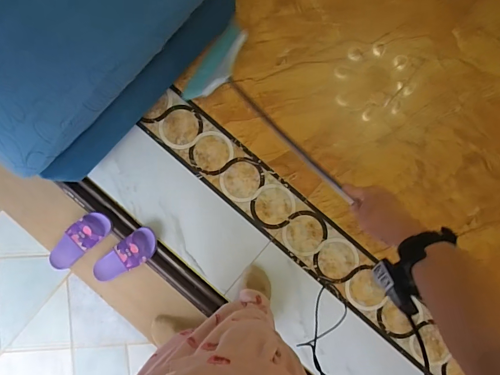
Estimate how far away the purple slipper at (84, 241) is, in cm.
113.3
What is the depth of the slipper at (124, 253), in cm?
111.9
